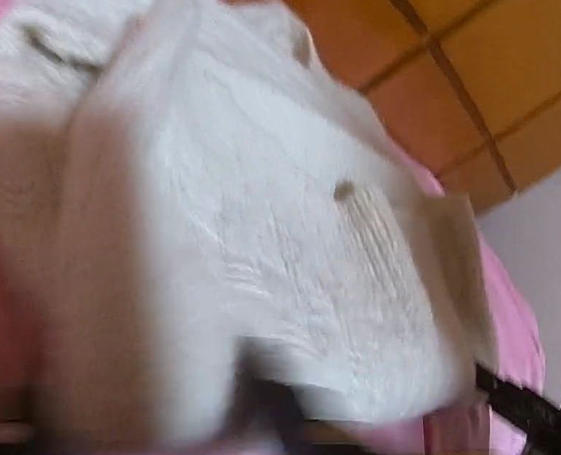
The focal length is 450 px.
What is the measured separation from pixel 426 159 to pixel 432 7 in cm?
37.2

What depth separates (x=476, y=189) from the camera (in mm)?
1027

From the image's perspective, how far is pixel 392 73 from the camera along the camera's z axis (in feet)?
2.042

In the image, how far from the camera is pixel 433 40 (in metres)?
0.581

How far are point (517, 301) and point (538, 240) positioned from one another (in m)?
0.324

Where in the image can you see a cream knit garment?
[237, 207]

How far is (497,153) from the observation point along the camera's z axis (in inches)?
35.51

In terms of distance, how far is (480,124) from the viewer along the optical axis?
79.3 centimetres

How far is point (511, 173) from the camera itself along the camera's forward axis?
100.3 cm

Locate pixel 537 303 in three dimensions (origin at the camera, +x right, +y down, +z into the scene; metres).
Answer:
(0.731, 0.195, 1.076)

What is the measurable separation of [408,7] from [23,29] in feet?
1.689

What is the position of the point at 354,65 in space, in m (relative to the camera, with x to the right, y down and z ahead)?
(0.113, -0.223, 0.591)

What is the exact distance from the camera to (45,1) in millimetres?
157

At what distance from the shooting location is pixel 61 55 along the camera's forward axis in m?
0.145
